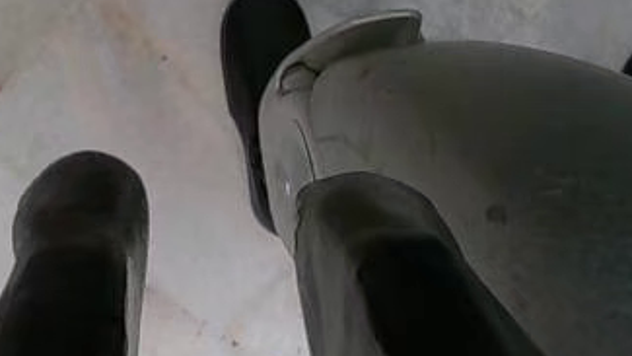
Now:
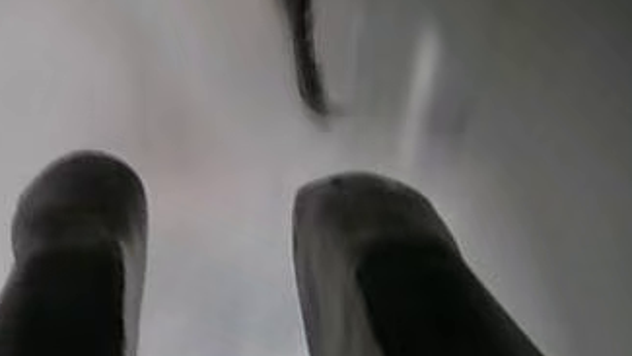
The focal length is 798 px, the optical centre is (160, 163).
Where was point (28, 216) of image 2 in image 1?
on the gripper
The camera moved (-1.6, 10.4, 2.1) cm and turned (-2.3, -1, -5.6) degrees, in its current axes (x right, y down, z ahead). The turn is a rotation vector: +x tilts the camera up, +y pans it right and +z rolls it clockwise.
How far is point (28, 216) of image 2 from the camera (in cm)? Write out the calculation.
Same point in image 1: it moves with the camera, so can't triangulate
Depth ≈ 8.5 cm
